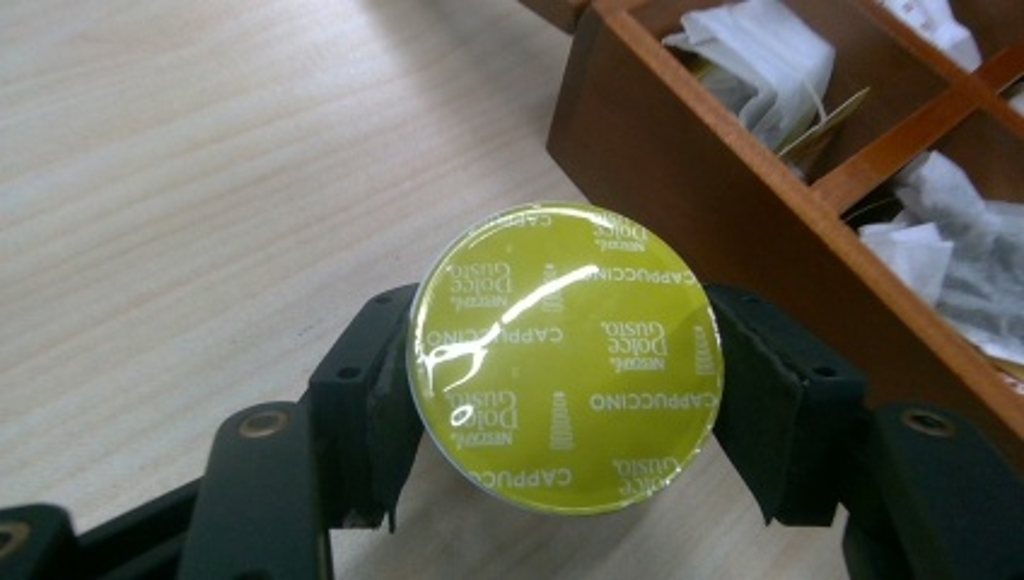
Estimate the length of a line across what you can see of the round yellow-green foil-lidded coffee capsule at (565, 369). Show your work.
Actual size ~ 4.5 cm
Edge pixels: (565, 204), (565, 513)
Apparent size = 513 - 204 = 309 px
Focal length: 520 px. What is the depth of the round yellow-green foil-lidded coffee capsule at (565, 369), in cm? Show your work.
Distance from the camera = focal length * actual size / apparent size = 520 * 4.5 / 309 = 7.6 cm
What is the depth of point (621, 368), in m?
0.077
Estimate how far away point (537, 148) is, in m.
0.162
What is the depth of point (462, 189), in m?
0.151
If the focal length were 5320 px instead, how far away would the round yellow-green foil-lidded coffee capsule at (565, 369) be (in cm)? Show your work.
Distance from the camera = focal length * actual size / apparent size = 5320 * 4.5 / 309 = 77.5 cm
